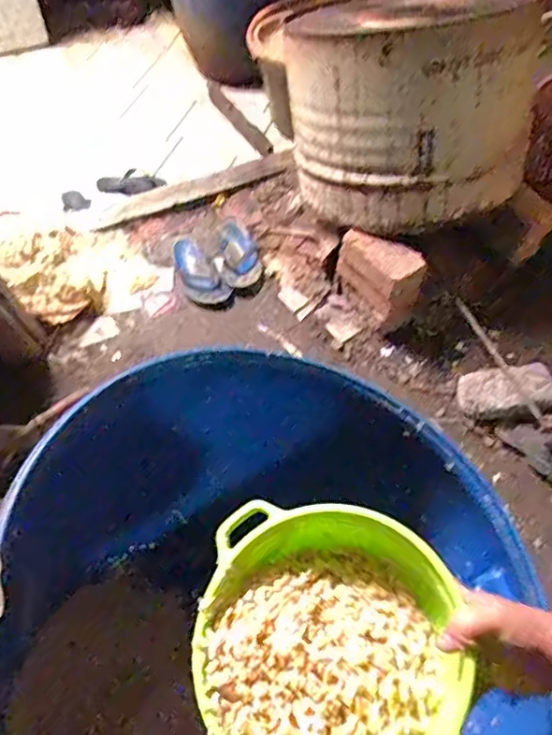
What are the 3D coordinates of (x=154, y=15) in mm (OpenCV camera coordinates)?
(-522, -1517, 2499)

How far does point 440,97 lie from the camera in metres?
1.18

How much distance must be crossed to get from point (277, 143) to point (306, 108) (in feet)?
3.19

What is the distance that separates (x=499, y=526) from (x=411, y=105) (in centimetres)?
90.2

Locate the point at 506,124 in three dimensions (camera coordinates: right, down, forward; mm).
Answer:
(513, -540, 1288)

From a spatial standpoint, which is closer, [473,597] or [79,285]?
[473,597]

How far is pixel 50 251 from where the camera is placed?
60.35 inches

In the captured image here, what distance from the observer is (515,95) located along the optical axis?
125.3 centimetres

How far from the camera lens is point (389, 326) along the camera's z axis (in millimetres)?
1564

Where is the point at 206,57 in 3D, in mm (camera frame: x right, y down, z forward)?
(-292, -1300, 2431)

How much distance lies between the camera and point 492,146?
1275mm

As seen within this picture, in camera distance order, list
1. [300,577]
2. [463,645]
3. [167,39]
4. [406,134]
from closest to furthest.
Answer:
[463,645] < [300,577] < [406,134] < [167,39]

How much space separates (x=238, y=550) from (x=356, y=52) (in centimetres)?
104.1

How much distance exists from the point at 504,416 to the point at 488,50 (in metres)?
0.77

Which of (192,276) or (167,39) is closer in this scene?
(192,276)

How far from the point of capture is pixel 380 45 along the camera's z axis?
44.61 inches

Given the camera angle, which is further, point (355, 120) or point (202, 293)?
point (202, 293)

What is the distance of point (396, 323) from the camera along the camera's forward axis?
1.56 m

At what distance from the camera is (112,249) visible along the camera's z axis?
5.526ft

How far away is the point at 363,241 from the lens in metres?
1.38

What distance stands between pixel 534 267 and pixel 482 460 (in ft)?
2.02

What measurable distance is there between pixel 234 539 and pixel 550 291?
143.9 cm

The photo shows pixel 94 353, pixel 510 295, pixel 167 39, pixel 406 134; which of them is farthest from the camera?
pixel 167 39
